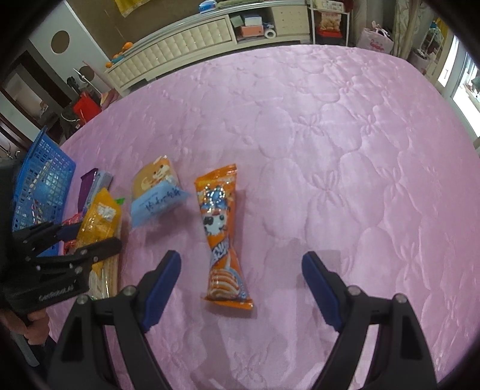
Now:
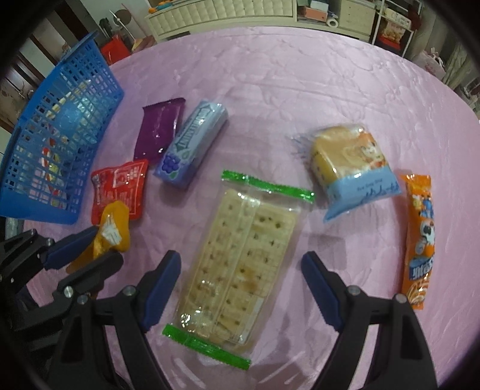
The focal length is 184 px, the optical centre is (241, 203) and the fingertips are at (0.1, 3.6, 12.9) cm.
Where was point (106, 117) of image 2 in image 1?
[66, 185]
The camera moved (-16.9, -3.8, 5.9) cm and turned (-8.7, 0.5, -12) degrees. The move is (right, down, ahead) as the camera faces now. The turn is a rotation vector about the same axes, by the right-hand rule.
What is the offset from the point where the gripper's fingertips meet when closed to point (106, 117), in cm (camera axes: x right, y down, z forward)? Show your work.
Same point in image 1: (66, 185)
Lens distortion: too large to triangulate
Depth by eye: about 17.1 cm
Right of the camera: about -17.5 cm
Down from the camera: about -11.2 cm
From the fingertips = (right, down, depth) - fingertips = (-17.5, -11.2, 17.1) - (0.1, 3.6, 12.9) = (-17.6, -14.8, 4.2) cm
Between the fingers? no
